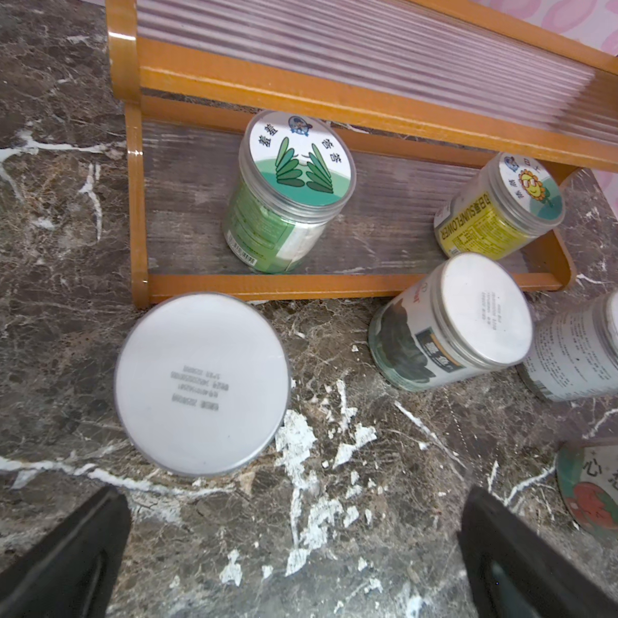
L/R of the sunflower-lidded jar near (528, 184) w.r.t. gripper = right
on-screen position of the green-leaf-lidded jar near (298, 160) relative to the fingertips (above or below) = above
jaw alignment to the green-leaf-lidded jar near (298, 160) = right 5 millimetres and up 65 millimetres
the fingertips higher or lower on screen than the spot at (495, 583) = higher
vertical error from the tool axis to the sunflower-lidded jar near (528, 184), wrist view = up 39 millimetres
